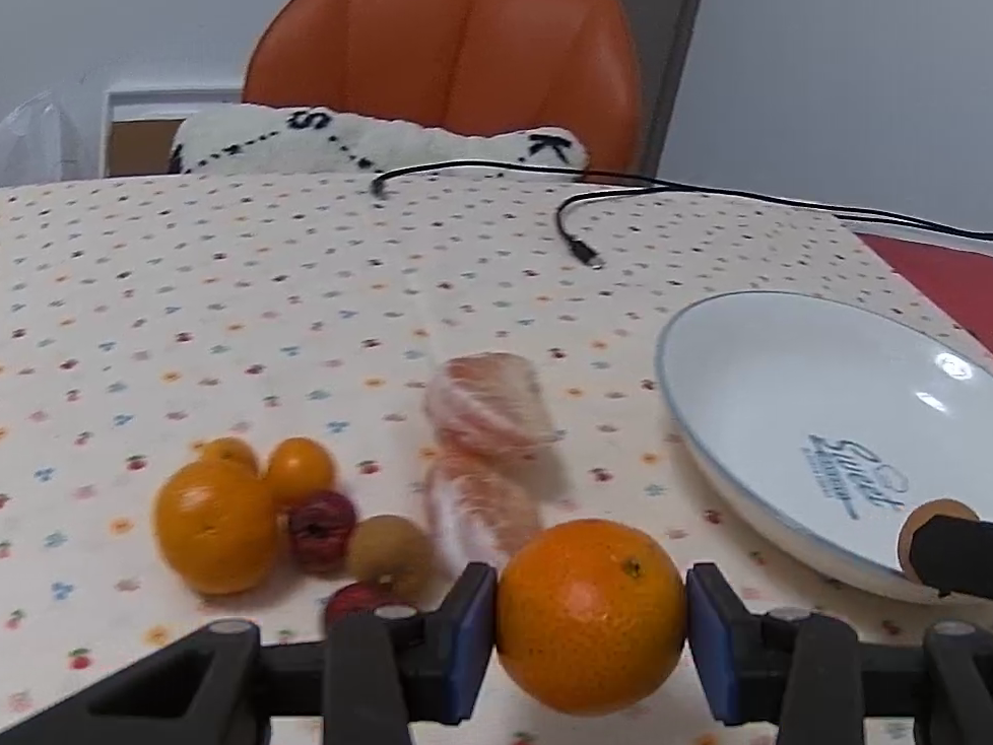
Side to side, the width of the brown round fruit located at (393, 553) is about 3 centimetres.
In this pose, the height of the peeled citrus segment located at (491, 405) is 4 centimetres.
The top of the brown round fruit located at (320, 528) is 2 centimetres above the table.
